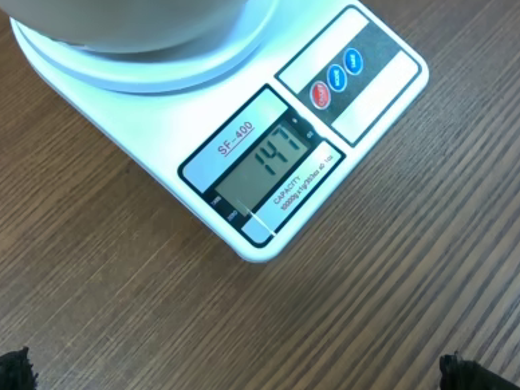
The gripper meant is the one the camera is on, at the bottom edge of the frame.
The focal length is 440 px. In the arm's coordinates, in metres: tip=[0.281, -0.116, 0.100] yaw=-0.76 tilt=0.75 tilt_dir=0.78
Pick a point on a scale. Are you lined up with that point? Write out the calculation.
Scale: at (249, 111)
Spot straight below the gripper: (237, 366)
Offset right in the picture ≈ 0.005 m
Offset up in the picture ≈ 0.122 m
Picture right, in the arm's axes = (cos(yaw), sin(yaw)) = (cos(-0.76), sin(-0.76)) = (0.725, -0.689)
Picture up, in the arm's axes = (-sin(yaw), cos(yaw)) = (0.689, 0.725)
Move = offset right × picture right + offset up × picture up = 0.005 × (0.725, -0.689) + 0.122 × (0.689, 0.725) = (0.088, 0.085) m
Goal = tip + move = (0.281, -0.116) + (0.088, 0.085) = (0.369, -0.031) m
Length of the move = √(0.088² + 0.085²) = 0.122 m
Lined up (within 0.02 m)? 0.122 ≥ 0.02, so no
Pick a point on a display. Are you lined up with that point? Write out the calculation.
Display: at (279, 150)
Spot straight below the gripper: (237, 366)
Offset right in the picture ≈ 0.019 m
Offset up in the picture ≈ 0.102 m
Picture right, in the arm's axes = (cos(yaw), sin(yaw)) = (cos(-0.76), sin(-0.76)) = (0.725, -0.689)
Picture up, in the arm's axes = (-sin(yaw), cos(yaw)) = (0.689, 0.725)
Move = offset right × picture right + offset up × picture up = 0.019 × (0.725, -0.689) + 0.102 × (0.689, 0.725) = (0.084, 0.061) m
Goal = tip + move = (0.281, -0.116) + (0.084, 0.061) = (0.365, -0.055) m
Length of the move = √(0.084² + 0.061²) = 0.104 m
Lined up (within 0.02 m)? 0.104 ≥ 0.02, so no
